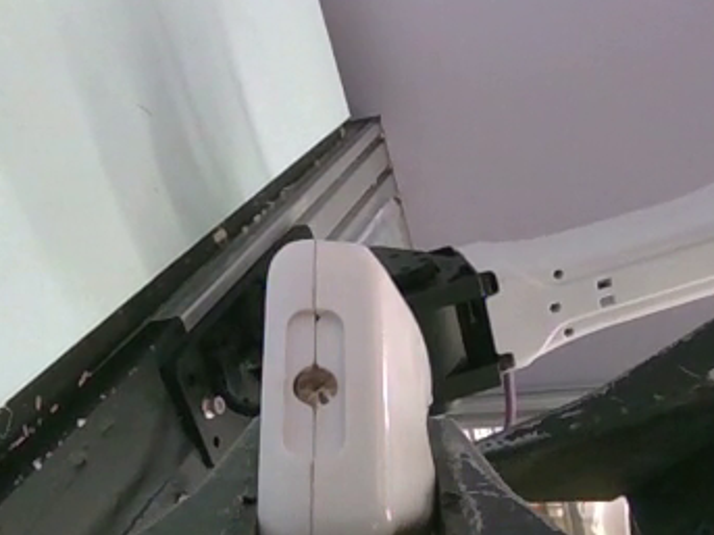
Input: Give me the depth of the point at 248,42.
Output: ~60.7 cm
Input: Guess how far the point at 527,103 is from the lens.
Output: ~75.2 cm
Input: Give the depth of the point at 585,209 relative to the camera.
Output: ~78.0 cm
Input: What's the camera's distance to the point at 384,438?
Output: ~10.1 cm
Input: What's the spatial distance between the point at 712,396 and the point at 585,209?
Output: ~60.3 cm
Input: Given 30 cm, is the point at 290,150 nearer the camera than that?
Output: nope
